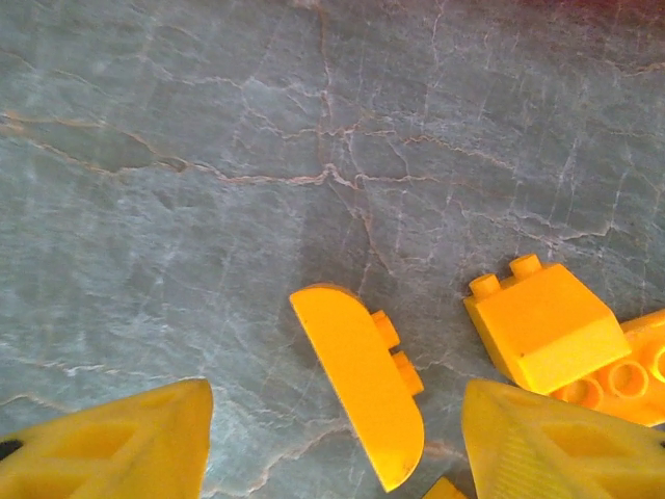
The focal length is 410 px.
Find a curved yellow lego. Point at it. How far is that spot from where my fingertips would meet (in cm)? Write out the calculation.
Where the fingertips would meet: at (338, 398), depth ≈ 9.3 cm
Curved yellow lego: at (358, 379), depth ≈ 11.8 cm
Ahead = object depth - fingertip depth = 11.8 - 9.3 = 2.5 cm
Right of the fingertips ≈ 0.6 cm
Down from the fingertips ≈ 0.4 cm
Straight-line distance = sqrt(ahead^2 + right^2 + down^2) = sqrt(2.5^2 + 0.6^2 + 0.4^2) = 2.6 cm
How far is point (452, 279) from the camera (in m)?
0.150
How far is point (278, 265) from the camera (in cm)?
15.2
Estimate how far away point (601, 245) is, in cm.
14.9
